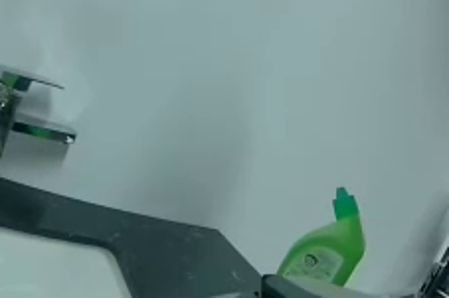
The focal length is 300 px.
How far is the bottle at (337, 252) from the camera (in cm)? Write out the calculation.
Real size ~ 7.2 cm
Opposite edges: (311, 230), (355, 267)
Apparent size = sqrt((355 - 311)**2 + (267 - 230)**2) = 57 px
Depth = focal length * real size / apparent size = 300 * 7.2 / 57 = 37.9 cm
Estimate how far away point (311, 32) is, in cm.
69.7
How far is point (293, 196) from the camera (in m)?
0.85
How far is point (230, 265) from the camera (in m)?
0.55
